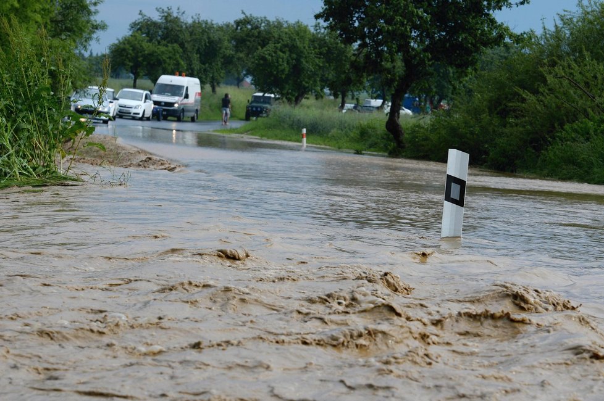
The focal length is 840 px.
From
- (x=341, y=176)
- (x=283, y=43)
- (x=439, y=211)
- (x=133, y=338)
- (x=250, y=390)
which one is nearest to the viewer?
(x=250, y=390)

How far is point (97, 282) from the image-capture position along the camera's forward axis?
15.6 feet

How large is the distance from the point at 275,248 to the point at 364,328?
253 cm

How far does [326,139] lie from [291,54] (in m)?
30.1

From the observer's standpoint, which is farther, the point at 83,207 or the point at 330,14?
the point at 330,14

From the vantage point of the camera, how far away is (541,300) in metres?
4.82

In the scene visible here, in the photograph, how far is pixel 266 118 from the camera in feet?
146

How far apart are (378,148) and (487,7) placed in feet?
22.8

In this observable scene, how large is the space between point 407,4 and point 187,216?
2183cm

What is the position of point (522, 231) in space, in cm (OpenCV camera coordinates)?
(227, 32, 870)

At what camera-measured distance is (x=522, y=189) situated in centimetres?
1611

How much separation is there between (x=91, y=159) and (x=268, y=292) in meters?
12.8

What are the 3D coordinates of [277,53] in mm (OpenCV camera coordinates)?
(-1894, -11437, 65438)

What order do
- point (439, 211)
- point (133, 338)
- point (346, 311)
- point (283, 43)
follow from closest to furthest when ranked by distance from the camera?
point (133, 338)
point (346, 311)
point (439, 211)
point (283, 43)

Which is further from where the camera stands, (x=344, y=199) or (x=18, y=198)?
(x=344, y=199)

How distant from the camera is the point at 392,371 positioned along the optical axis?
3361mm

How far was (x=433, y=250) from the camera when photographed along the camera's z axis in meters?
6.78

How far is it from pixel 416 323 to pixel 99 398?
178cm

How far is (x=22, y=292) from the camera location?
438 cm

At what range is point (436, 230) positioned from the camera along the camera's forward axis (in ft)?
27.7

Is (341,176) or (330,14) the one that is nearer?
(341,176)

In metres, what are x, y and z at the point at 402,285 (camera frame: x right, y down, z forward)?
(0.60, 0.51, 5.05)

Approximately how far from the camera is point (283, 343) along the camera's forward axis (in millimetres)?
3688
